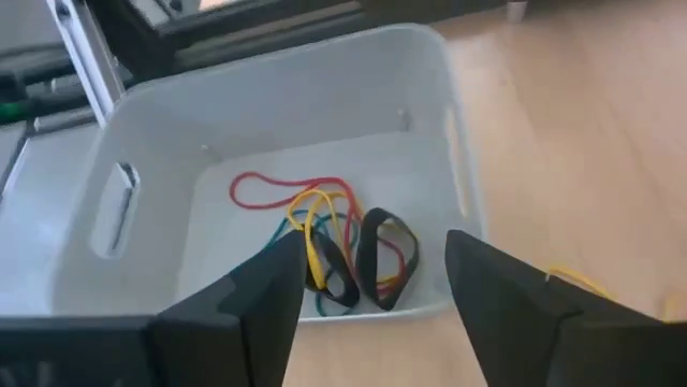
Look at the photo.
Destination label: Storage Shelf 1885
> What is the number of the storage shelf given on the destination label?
Shelf 1885
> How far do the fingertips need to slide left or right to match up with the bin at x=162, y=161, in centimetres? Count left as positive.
13.0
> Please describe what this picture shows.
A robot gripper is positioned over a pale grey plastic container holding a tangle of red, yellow, green and black bands, on a light wooden surface.
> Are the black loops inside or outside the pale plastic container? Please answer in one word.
Inside
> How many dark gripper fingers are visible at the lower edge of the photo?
Two fingers
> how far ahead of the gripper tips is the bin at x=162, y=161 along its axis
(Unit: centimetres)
12.8
